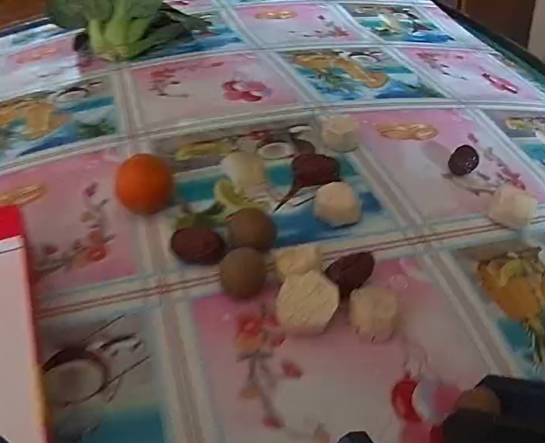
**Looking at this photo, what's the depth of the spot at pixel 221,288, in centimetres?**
22.1 centimetres.

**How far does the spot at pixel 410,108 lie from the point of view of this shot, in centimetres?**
37.7 centimetres.

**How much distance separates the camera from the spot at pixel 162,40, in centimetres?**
46.4 centimetres.

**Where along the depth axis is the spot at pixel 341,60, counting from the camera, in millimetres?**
451 millimetres.

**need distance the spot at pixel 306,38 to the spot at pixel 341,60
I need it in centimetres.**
7.3 centimetres.

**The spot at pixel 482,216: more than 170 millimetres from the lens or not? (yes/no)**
Yes.

